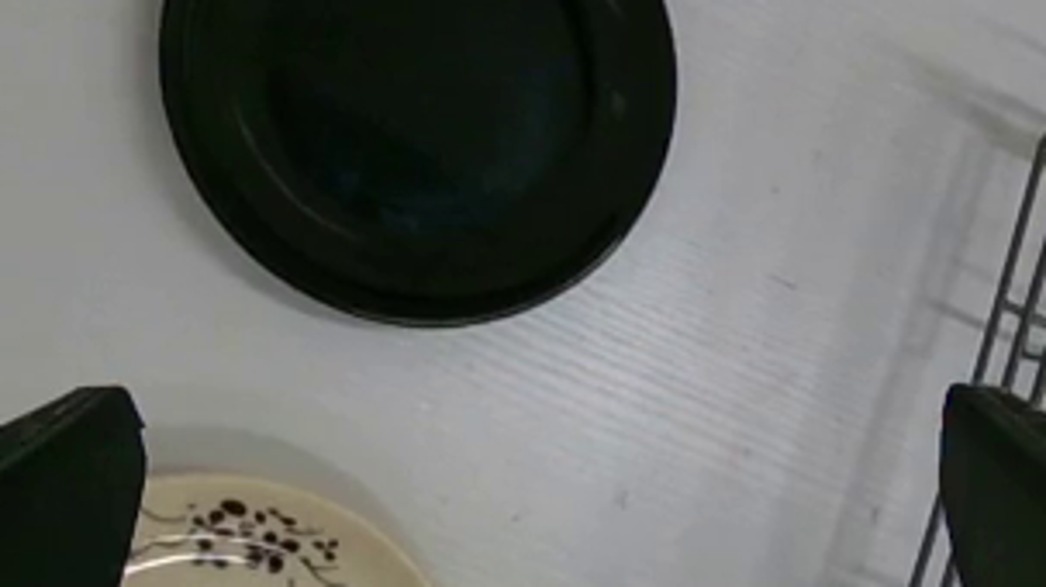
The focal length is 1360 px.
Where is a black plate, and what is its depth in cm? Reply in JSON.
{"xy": [415, 39], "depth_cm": 39.7}
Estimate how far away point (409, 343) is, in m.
0.396
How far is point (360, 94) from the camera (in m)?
0.391
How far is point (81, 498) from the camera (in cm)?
13.1
